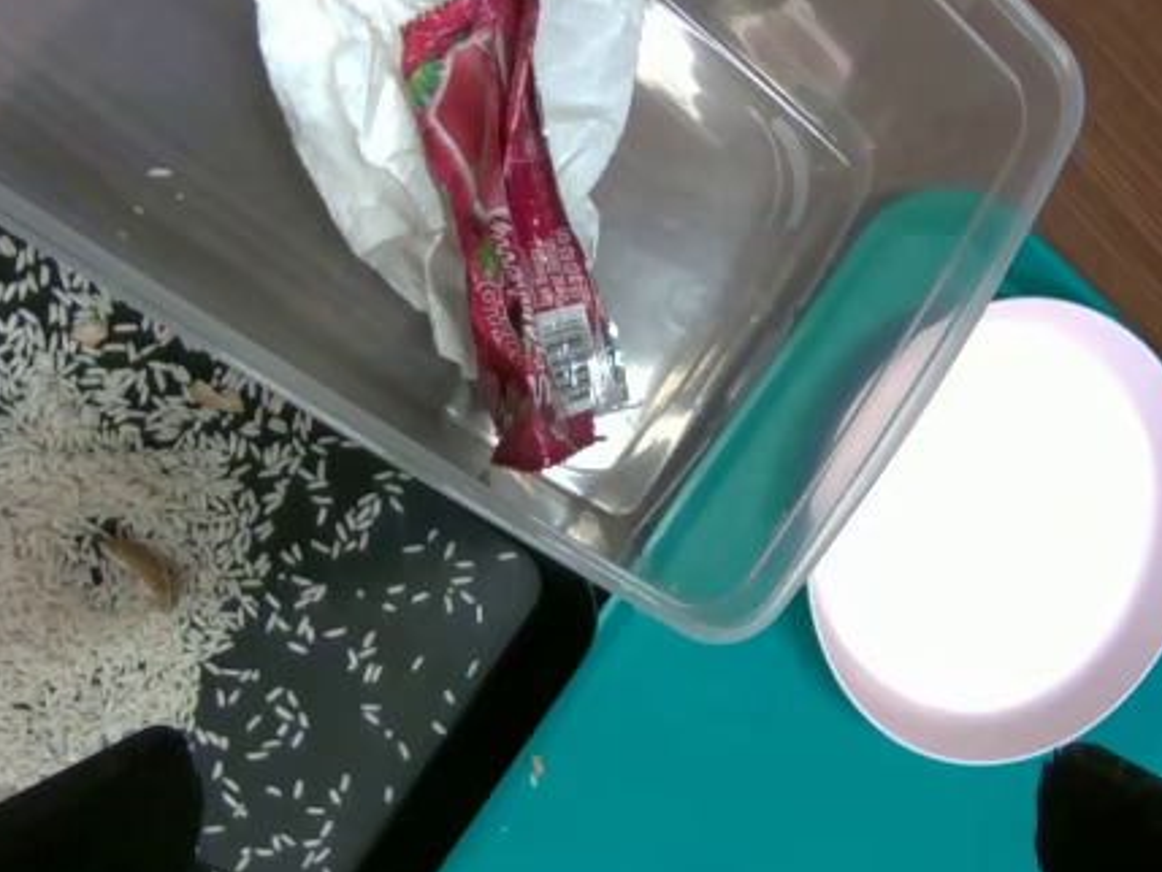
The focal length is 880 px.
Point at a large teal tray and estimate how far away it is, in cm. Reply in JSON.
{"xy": [732, 824], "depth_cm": 34.8}
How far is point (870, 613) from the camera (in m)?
0.35
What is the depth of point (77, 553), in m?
0.27
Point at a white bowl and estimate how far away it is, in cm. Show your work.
Position in the image: (1003, 575)
Endpoints: (903, 740), (1155, 358)
Size in pixels = √((1155 − 903)² + (740 − 358)²) = 458 px
True size ≈ 18.4 cm
Depth = focal length × true size ÷ size in pixels = 880 × 18.4 ÷ 458 = 35.4 cm
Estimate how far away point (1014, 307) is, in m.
0.33
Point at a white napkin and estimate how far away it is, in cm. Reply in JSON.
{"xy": [334, 17], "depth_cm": 23.8}
